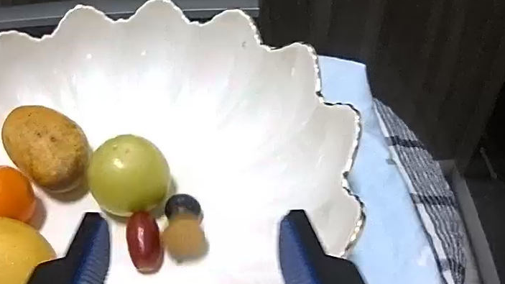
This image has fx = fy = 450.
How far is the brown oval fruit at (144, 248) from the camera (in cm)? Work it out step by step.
Actual size ≈ 3.4 cm
Endpoints: (137, 212), (150, 273)
Size in pixels = sqrt((150 - 137)^2 + (273 - 212)^2) = 62 px
Distance = focal length * actual size / size in pixels = 450 * 3.4 / 62 = 24.7 cm
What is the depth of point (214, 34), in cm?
30.8
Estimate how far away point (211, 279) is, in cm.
22.3
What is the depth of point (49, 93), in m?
0.322
